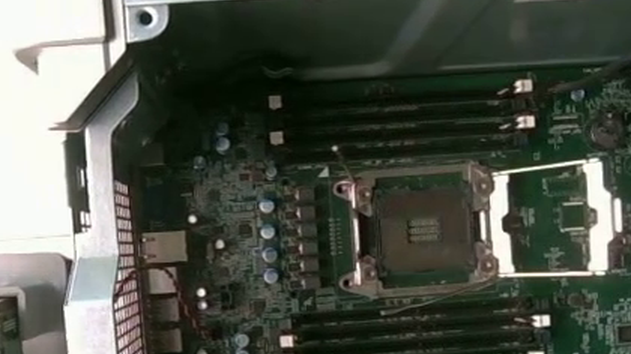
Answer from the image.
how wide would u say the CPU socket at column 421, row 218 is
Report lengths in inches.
Around 3.2 in across.

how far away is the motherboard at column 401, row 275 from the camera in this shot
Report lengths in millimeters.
Estimated at 351 mm.

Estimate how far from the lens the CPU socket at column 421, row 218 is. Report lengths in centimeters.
It's about 35.0 cm away.

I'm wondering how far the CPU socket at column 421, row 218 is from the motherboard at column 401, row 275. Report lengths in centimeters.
It's about 3.6 cm.

